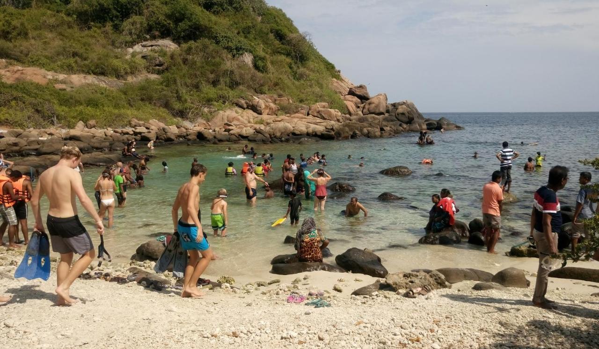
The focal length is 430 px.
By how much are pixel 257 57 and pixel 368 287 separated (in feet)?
164

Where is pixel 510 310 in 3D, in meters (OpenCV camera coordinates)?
(2.59, 1.67, 5.25)

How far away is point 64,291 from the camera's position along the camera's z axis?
16.8ft

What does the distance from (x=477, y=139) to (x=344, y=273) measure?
4796 centimetres

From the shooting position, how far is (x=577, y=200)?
28.0ft

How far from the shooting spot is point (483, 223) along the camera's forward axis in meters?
10.3

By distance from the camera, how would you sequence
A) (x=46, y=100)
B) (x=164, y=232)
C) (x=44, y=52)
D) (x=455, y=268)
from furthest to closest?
(x=44, y=52), (x=46, y=100), (x=164, y=232), (x=455, y=268)

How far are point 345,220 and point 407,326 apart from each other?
853 cm

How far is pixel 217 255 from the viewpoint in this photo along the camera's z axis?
31.4 feet

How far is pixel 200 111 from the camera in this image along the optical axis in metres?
43.9

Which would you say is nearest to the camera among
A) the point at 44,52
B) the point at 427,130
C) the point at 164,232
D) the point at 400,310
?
the point at 400,310

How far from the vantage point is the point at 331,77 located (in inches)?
2670

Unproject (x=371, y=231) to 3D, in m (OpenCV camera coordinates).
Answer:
(2.03, 1.60, 12.12)

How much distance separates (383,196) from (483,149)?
1047 inches

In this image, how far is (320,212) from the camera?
14.2 metres

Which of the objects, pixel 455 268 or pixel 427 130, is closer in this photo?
pixel 455 268

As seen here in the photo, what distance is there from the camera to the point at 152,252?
29.6 feet

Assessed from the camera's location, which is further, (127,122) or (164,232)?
(127,122)

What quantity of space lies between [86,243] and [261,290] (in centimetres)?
311

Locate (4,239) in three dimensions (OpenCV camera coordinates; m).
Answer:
(-6.84, 1.50, 9.97)

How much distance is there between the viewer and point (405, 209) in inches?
581

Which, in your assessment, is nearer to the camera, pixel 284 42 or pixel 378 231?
pixel 378 231

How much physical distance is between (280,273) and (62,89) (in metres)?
38.1
